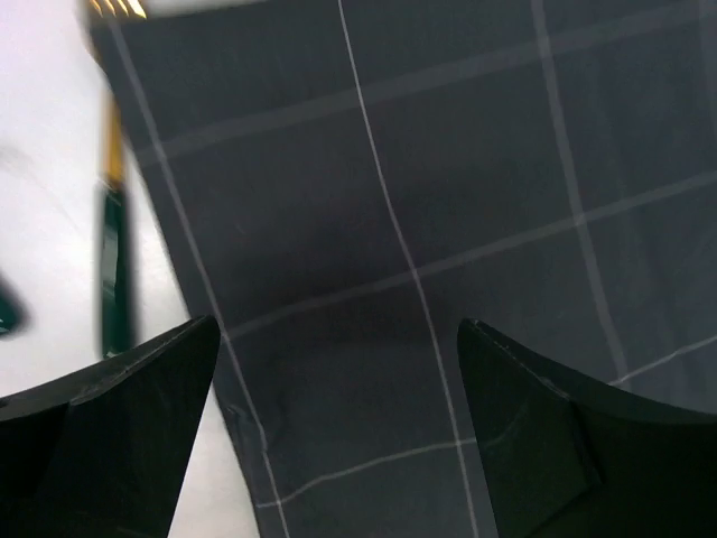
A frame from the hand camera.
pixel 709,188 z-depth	9.2 inches
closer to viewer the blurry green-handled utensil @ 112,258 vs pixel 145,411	Pixel 145,411
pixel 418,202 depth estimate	8.3 inches
